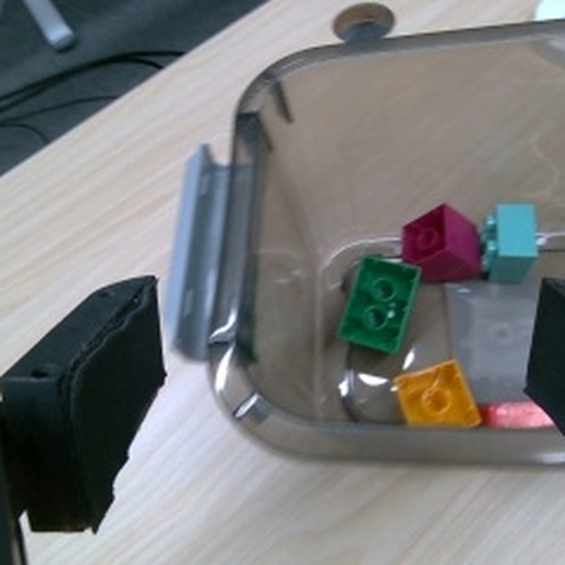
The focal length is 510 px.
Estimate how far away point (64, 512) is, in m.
0.069
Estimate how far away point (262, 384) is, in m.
0.162
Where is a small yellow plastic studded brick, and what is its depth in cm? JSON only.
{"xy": [434, 394], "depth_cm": 24.9}
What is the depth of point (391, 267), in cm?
27.8
